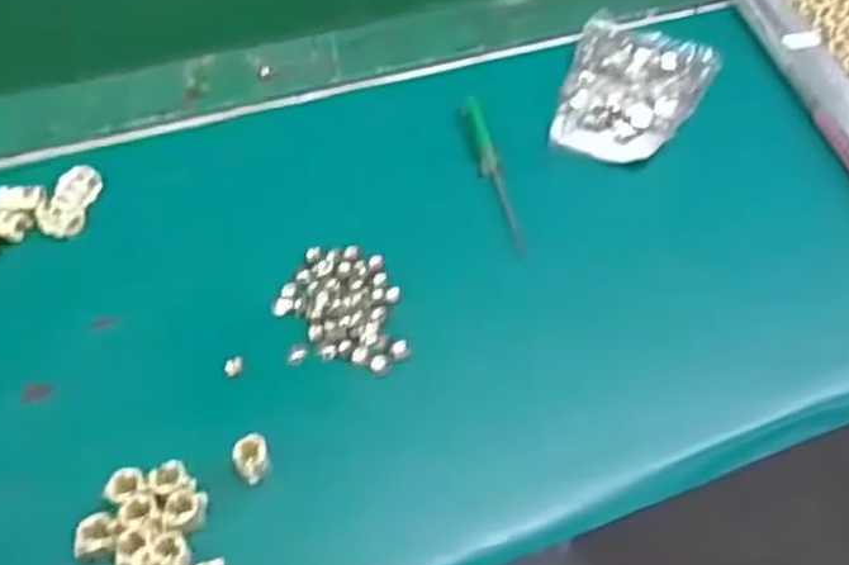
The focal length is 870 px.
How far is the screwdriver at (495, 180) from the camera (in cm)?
54.1
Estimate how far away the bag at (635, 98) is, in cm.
58.8
